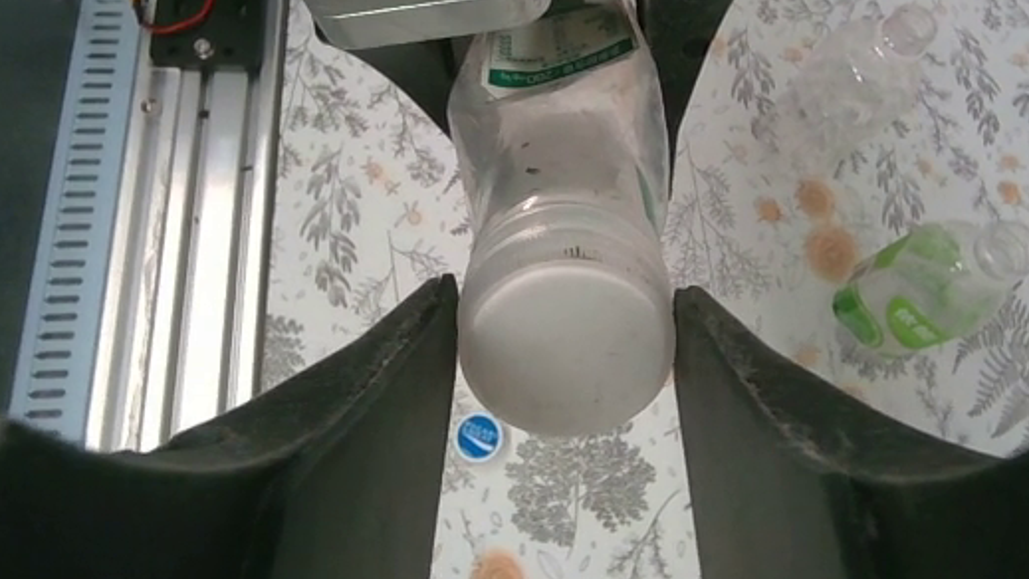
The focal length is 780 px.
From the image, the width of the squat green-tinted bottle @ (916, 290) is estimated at 2.5 inches.
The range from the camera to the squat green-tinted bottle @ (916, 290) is 17.0 inches.
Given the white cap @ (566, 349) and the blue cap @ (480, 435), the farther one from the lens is the blue cap.
